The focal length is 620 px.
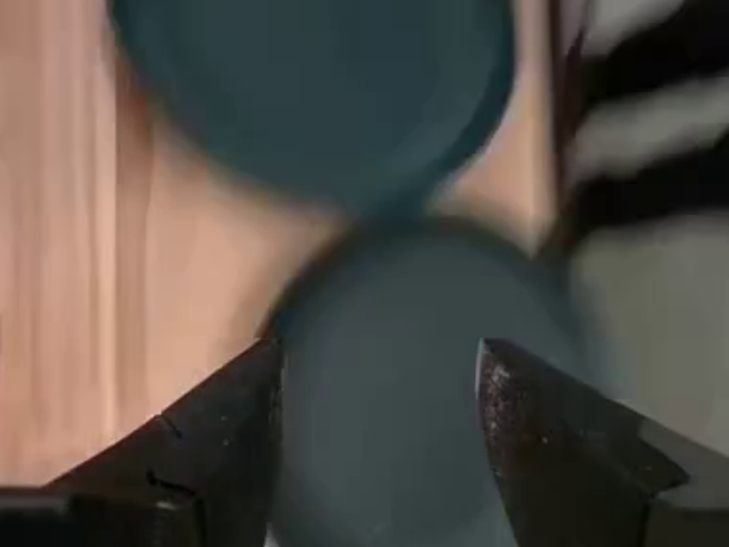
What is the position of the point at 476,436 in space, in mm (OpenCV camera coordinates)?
(61, 89, 345)

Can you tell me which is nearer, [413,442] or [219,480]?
[219,480]

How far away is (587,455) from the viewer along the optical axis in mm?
71

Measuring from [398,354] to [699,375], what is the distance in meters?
1.320

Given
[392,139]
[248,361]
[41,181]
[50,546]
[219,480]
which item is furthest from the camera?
[392,139]

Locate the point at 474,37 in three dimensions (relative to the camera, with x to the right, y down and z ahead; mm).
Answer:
(62, -135, 353)

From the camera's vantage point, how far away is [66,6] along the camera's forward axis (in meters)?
0.269

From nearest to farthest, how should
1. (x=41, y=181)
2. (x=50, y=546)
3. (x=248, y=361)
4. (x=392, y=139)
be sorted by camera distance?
(x=50, y=546) < (x=248, y=361) < (x=41, y=181) < (x=392, y=139)

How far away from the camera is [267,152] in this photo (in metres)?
0.299

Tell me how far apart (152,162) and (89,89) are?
4.2 centimetres

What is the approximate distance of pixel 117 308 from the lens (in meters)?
0.273

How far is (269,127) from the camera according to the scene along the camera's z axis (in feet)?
0.990

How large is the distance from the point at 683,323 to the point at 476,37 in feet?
4.089

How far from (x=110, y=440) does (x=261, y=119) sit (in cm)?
16.4

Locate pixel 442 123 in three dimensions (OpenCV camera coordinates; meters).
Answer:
(0.042, -0.082, 0.340)

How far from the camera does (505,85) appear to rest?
361 mm

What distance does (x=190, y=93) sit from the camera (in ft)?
0.930

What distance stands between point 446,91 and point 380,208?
8.3 cm

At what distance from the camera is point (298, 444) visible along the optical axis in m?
0.305

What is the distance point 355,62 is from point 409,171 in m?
0.065

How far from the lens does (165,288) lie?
0.926 feet

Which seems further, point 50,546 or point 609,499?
point 609,499

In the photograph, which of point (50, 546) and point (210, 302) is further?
point (210, 302)
